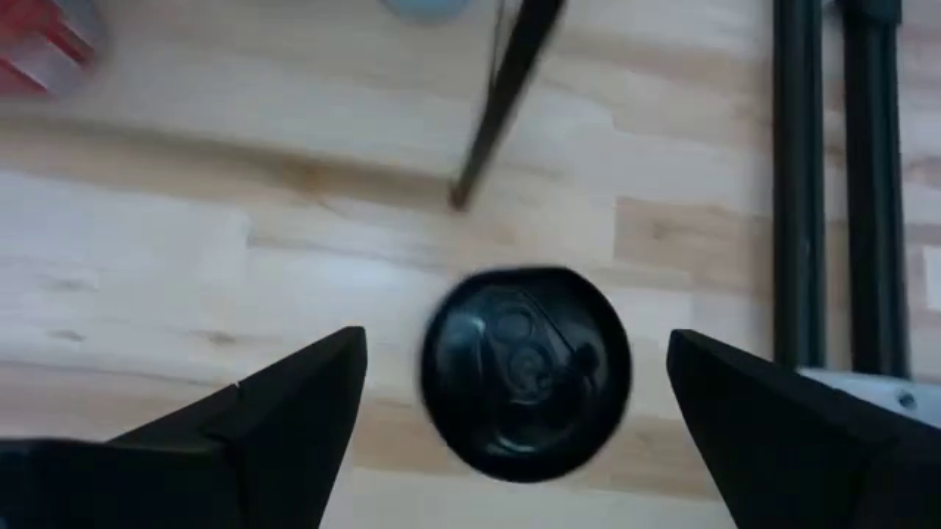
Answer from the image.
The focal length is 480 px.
- What's the range from the camera to the red cola can located at x=50, y=28? In mm, please.
- About 197 millimeters
- how wide would u say the dark lid located at x=527, y=351 is
In mm, please.
- About 52 millimeters
- Determine the distance from the red cola can located at x=50, y=28 to the dark lid located at x=527, y=351. In mm, please.
- About 238 millimeters
- From this vantage point, how far off is the dark lid located at x=527, y=351? In mm, please.
- About 117 millimeters
